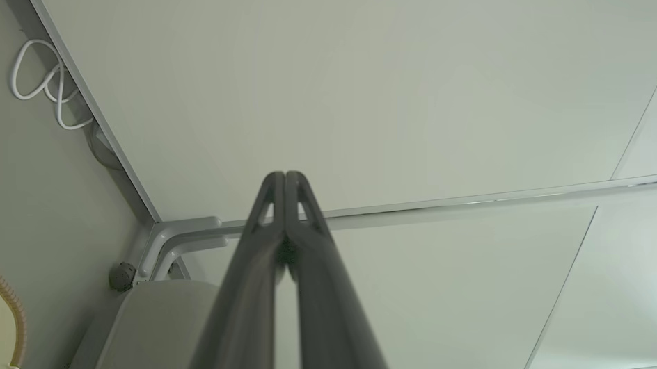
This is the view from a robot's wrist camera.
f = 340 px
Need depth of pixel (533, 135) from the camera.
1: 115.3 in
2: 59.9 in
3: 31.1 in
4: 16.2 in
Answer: 3
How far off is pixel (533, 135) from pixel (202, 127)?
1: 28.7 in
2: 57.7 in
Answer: 1
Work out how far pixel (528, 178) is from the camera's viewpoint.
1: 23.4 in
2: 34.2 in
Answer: 2
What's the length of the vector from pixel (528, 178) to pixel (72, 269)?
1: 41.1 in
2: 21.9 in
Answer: 1
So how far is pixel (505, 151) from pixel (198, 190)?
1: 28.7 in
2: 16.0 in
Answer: 1
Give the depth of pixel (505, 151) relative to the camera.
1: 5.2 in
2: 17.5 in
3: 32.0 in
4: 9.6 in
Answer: 3
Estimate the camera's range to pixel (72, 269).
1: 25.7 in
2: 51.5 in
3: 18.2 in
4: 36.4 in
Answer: 1
